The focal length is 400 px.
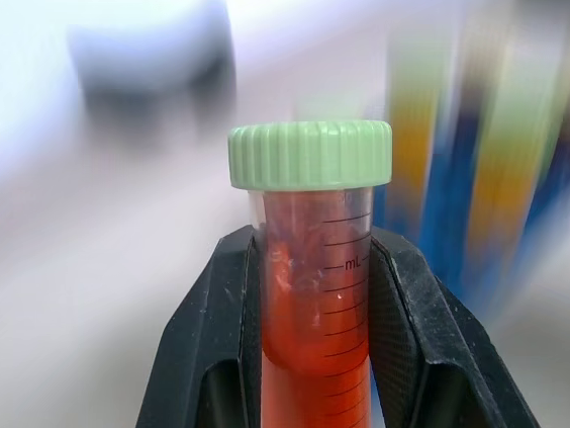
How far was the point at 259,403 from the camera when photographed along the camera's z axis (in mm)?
70

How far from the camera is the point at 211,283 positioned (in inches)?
2.87

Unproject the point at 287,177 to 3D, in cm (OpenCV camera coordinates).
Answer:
(0.0, -0.7, 7.3)

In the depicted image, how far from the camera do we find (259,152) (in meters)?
0.075

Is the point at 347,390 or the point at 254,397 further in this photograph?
the point at 347,390

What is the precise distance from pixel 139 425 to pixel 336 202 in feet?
0.160

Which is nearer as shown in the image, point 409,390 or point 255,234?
point 409,390

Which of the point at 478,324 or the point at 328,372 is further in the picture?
the point at 328,372

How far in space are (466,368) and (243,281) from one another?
0.038 meters

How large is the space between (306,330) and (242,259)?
20mm

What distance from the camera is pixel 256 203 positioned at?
8.4 cm

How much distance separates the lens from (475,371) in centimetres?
5.9

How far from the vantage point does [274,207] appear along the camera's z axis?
0.080m

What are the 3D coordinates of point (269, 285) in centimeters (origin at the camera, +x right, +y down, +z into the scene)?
(-0.3, 1.5, 8.6)

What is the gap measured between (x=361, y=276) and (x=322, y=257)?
10mm

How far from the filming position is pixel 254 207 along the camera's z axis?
0.085 metres

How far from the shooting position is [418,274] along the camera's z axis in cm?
7.4

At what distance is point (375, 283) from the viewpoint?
0.269 ft

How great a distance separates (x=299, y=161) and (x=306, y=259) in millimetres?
20

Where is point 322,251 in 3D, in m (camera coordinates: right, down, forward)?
(0.007, 0.007, 0.079)
